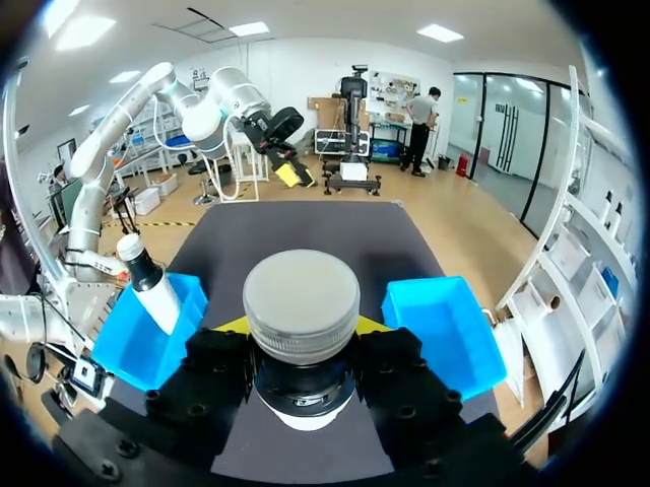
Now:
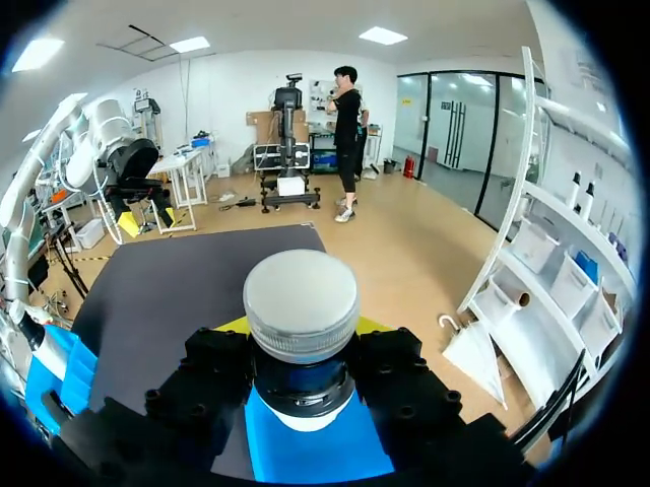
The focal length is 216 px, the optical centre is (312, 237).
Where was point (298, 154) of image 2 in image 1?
[360, 142]
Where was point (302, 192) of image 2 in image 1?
[363, 178]
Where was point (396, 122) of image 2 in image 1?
[452, 119]
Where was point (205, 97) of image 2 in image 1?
[265, 80]
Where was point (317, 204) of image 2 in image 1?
[377, 191]
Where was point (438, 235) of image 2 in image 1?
[485, 235]
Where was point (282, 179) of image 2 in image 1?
[346, 164]
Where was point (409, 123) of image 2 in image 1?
[464, 121]
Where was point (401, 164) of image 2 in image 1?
[455, 162]
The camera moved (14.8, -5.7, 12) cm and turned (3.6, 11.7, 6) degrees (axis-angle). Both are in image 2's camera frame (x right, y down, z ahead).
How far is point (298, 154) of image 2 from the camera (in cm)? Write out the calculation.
Same point in image 1: (360, 142)
Lens distortion: too large to triangulate
Depth by eye ~ 319.5 cm
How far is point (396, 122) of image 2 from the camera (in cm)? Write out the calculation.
Same point in image 1: (452, 119)
Lens distortion: too large to triangulate
Depth by eye ~ 402.7 cm
